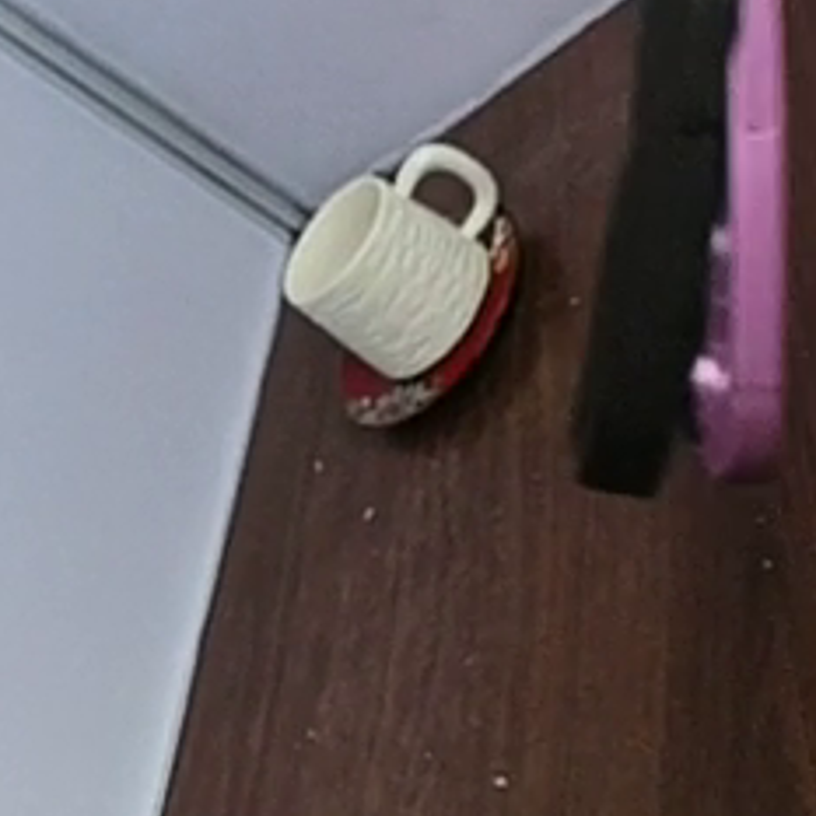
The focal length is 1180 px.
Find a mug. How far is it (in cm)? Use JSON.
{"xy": [383, 271], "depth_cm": 66.5}
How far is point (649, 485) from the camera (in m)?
0.150
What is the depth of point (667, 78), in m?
0.136
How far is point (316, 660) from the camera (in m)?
0.644
